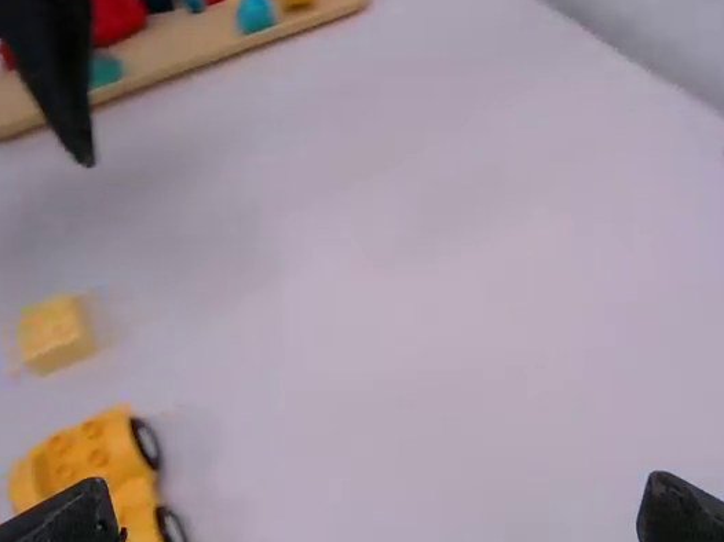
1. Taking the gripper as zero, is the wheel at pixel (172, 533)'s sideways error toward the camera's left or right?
left
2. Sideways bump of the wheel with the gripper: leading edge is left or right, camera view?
left
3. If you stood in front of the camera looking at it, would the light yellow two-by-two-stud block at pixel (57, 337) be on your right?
yes
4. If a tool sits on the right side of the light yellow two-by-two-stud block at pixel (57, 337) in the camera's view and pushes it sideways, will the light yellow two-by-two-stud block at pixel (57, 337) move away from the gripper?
yes
